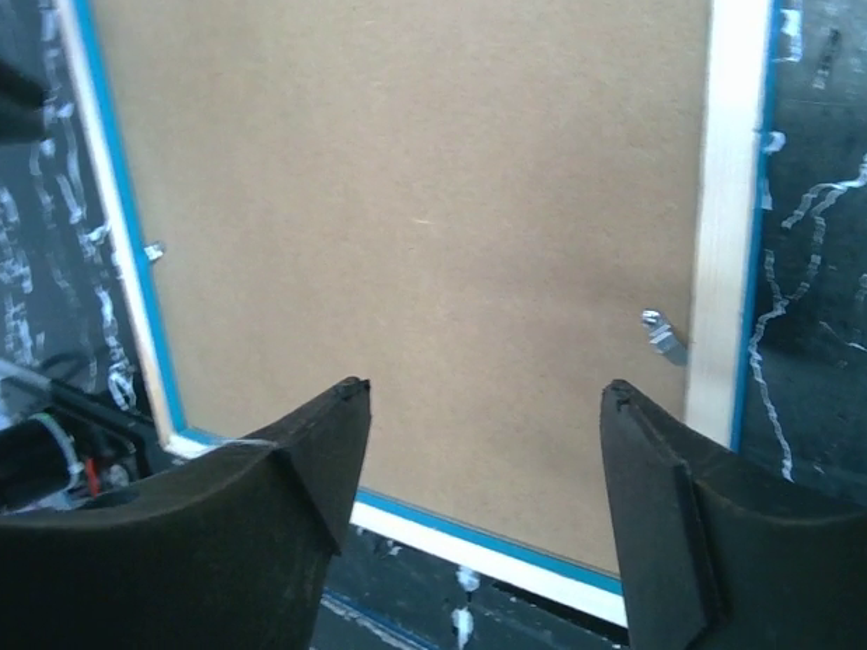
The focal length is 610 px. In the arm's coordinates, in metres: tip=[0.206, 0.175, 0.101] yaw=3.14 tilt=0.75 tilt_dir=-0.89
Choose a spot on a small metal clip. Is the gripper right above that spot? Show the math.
Small metal clip: at (661, 334)
Spot straight below the gripper: (603, 308)
Gap right in the picture: about 0.021 m
Gap up in the picture: about -0.006 m
Picture right, in the arm's axes = (cos(yaw), sin(yaw)) = (cos(3.14), sin(3.14)) = (-1.000, 0.002)
Picture up, in the arm's axes = (-sin(yaw), cos(yaw)) = (-0.002, -1.000)
Move = gap right * picture right + gap up * picture up = 0.021 * (-1.000, 0.002) + (-0.006) * (-0.002, -1.000) = (-0.021, 0.006) m
New position = tip + move = (0.206, 0.175) + (-0.021, 0.006) = (0.185, 0.181) m
Distance to move = sqrt((-0.021)^2 + 0.006^2) = 0.022 m
Lined up (within 0.02 m)? 0.022 >= 0.02, so no
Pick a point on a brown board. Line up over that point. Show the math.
Brown board: at (413, 142)
Spot straight below the gripper: (603, 308)
Gap right in the picture: about -0.077 m
Gap up in the picture: about 0.057 m
Picture right, in the arm's axes = (cos(yaw), sin(yaw)) = (cos(3.14), sin(3.14)) = (-1.000, 0.002)
Picture up, in the arm's axes = (-sin(yaw), cos(yaw)) = (-0.002, -1.000)
Move = gap right * picture right + gap up * picture up = -0.077 * (-1.000, 0.002) + 0.057 * (-0.002, -1.000) = (0.077, -0.057) m
New position = tip + move = (0.206, 0.175) + (0.077, -0.057) = (0.283, 0.118) m
Distance to move = sqrt(0.077^2 + (-0.057)^2) = 0.096 m
Already lined up (within 0.02 m)? 0.096 >= 0.02, so no
